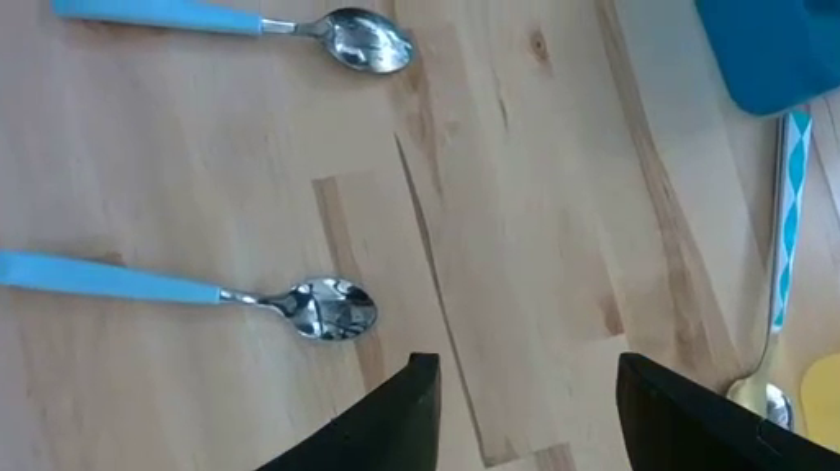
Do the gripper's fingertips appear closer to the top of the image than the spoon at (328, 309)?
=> No.
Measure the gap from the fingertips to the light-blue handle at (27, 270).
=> Around 9.2 inches, I'd say.
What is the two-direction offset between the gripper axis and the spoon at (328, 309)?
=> You'd move 3.3 inches left and 1.4 inches down.
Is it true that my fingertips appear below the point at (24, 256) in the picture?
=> Yes.
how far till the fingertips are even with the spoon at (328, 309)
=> Around 4.8 inches to go.
